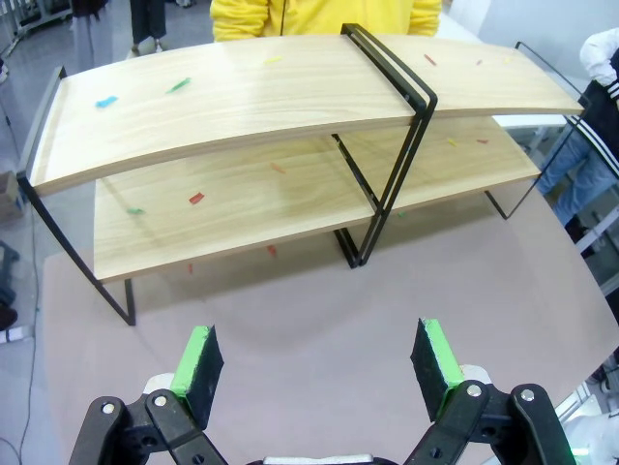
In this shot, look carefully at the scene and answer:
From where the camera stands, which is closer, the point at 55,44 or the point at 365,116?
the point at 365,116

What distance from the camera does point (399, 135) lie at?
2.003 ft

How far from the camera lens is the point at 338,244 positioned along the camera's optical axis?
2.157 ft

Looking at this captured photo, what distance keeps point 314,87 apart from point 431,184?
0.933ft

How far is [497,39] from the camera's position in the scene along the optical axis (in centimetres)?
138.4

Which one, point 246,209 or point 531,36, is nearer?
point 246,209

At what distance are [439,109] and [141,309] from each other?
54.2cm

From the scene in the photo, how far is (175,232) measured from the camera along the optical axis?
45.1cm

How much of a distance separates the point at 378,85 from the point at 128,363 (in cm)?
54.3

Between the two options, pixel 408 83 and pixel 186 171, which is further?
pixel 186 171

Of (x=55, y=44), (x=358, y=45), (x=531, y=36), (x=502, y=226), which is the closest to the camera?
(x=358, y=45)

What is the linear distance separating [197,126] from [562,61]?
2.273 meters

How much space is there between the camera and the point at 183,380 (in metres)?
0.100

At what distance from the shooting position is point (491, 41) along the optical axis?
138.7cm

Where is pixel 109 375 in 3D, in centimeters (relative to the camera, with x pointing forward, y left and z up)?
(47.4, 32.2, -22.2)

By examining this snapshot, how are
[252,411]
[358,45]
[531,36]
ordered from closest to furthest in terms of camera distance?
[358,45] < [252,411] < [531,36]

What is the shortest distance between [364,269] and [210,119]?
0.412 m

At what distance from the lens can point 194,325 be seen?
543 millimetres

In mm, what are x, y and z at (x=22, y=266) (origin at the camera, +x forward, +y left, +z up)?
(1345, 1444, -147)

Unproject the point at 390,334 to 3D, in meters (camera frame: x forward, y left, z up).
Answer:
(0.571, -0.138, -0.165)

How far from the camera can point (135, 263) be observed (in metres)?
0.418

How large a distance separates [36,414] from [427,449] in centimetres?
164.7

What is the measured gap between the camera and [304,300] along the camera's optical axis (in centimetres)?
58.9
